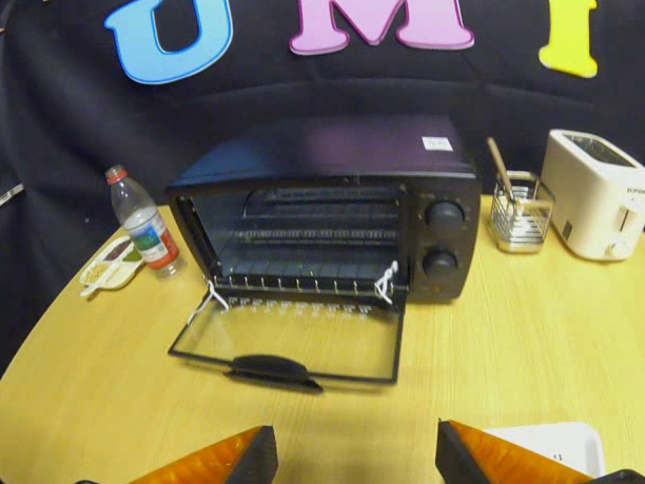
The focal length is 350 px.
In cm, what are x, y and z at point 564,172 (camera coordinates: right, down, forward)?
(37.3, -14.2, 44.0)

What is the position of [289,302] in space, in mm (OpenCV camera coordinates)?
(-44, 88, 438)

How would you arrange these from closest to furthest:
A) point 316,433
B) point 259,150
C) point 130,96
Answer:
1. point 316,433
2. point 259,150
3. point 130,96

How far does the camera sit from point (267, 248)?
47.2cm

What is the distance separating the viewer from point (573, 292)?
1.203 ft

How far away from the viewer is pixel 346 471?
0.243 m

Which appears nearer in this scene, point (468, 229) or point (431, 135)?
point (468, 229)

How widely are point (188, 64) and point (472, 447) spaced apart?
82.1cm

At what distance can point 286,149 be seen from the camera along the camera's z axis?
1.303 ft

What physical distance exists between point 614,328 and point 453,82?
22.52 inches

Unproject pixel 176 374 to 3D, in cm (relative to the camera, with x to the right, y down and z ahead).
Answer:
(-18.6, 18.0, 37.1)

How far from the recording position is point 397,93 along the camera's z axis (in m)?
0.619

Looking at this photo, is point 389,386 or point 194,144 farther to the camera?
point 194,144

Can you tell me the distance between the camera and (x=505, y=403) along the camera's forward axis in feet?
0.877

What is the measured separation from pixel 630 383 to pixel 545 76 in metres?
0.670

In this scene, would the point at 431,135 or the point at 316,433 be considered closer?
the point at 316,433

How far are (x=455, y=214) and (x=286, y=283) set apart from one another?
8.60 inches

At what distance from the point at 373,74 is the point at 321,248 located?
430 millimetres

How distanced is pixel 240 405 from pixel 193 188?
0.274m

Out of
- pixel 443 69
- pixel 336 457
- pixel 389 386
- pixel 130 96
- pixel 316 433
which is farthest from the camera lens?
pixel 130 96

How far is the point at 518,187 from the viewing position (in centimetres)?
49.3

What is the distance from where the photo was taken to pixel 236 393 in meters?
0.338

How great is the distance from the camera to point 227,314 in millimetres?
441
